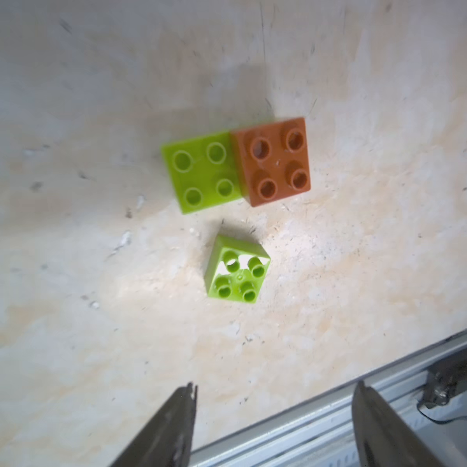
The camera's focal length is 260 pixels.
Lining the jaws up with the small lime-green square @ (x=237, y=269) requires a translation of 1.7 centimeters to the left and 0.8 centimeters up.
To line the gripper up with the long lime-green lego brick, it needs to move 3.4 centimeters to the left.
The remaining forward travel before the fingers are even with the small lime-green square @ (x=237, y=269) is 6.7 centimeters.
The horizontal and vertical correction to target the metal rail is 4.4 centimeters to the right and 18.2 centimeters down.
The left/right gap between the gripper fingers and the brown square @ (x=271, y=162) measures 0.2 centimeters to the right.
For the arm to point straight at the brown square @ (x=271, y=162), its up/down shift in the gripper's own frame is 6.7 centimeters up.
